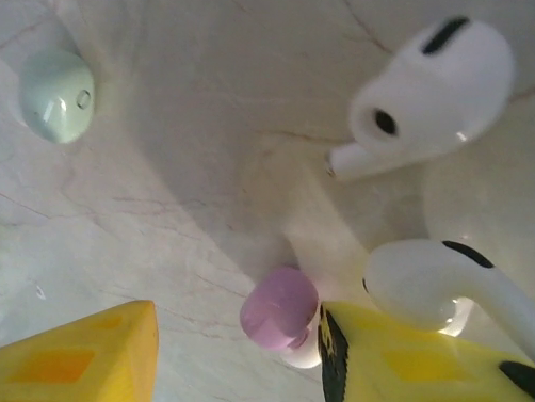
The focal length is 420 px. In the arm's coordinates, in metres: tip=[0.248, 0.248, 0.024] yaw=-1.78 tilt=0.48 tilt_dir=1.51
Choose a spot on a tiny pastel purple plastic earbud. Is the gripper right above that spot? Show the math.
Tiny pastel purple plastic earbud: at (279, 311)
Spot straight below the gripper: (244, 310)
Gap right in the picture: about 0.008 m
Gap up in the picture: about 0.003 m
Picture right, in the arm's axes = (cos(yaw), sin(yaw)) = (cos(-1.78), sin(-1.78)) = (-0.208, -0.978)
Picture up, in the arm's axes = (-sin(yaw), cos(yaw)) = (0.978, -0.208)
Move = gap right * picture right + gap up * picture up = 0.008 * (-0.208, -0.978) + 0.003 * (0.978, -0.208) = (0.001, -0.008) m
New position = tip + move = (0.248, 0.248) + (0.001, -0.008) = (0.249, 0.240) m
Length of the move = sqrt(0.001^2 + (-0.008)^2) = 0.008 m
Lined up (within 0.02 m)? 0.008 < 0.02, so yes
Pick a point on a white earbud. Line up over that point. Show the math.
White earbud: at (444, 87)
Spot straight below the gripper: (244, 310)
Gap right in the picture: about 0.028 m
Gap up in the picture: about 0.059 m
Picture right, in the arm's axes = (cos(yaw), sin(yaw)) = (cos(-1.78), sin(-1.78)) = (-0.208, -0.978)
Picture up, in the arm's axes = (-sin(yaw), cos(yaw)) = (0.978, -0.208)
Move = gap right * picture right + gap up * picture up = 0.028 * (-0.208, -0.978) + 0.059 * (0.978, -0.208) = (0.052, -0.040) m
New position = tip + move = (0.248, 0.248) + (0.052, -0.040) = (0.300, 0.208) m
Length of the move = sqrt(0.052^2 + (-0.040)^2) = 0.066 m
Lined up before moving (within 0.02 m)? 0.066 >= 0.02, so no
